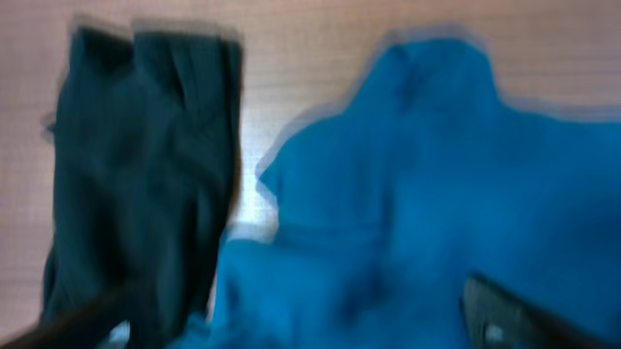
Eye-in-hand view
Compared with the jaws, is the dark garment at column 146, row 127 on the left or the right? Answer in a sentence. Relative to the end effector, the dark garment at column 146, row 127 falls on the left.
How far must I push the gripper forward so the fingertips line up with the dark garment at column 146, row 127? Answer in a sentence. Projected onto the approach axis, the distance from the fingertips to the dark garment at column 146, row 127 comes to 126 mm.
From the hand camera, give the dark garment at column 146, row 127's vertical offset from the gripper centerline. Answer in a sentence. Viewed through the wrist-mounted camera, the dark garment at column 146, row 127 is displaced vertically from the gripper's boresight by 10 mm up.
